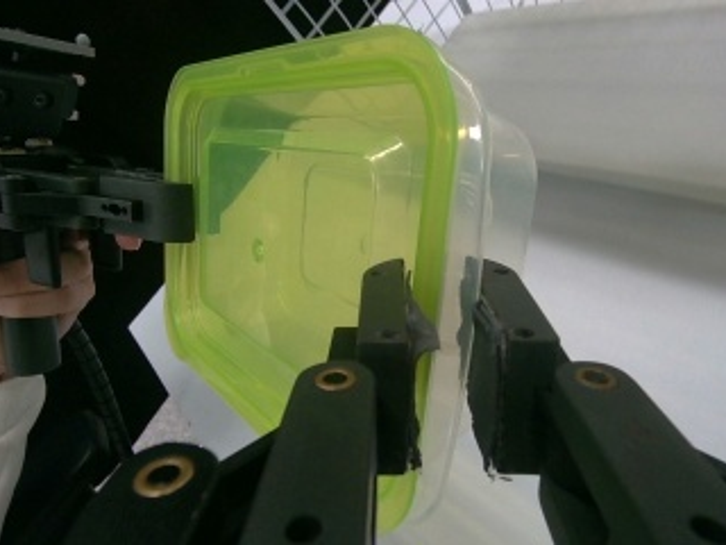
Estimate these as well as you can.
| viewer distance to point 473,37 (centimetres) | 43 |
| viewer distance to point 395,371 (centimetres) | 7 |
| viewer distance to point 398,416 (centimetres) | 7 |
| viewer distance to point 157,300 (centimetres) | 54 |
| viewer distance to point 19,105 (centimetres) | 24 |
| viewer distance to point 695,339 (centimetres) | 21 |
